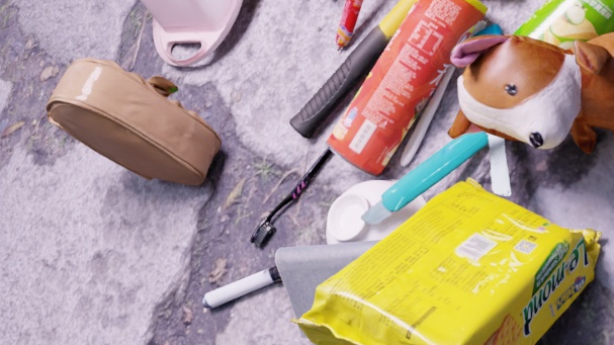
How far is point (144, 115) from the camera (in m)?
1.06
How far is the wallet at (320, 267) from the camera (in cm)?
91.2
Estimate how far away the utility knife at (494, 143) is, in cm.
91.5
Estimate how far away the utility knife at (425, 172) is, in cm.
92.2
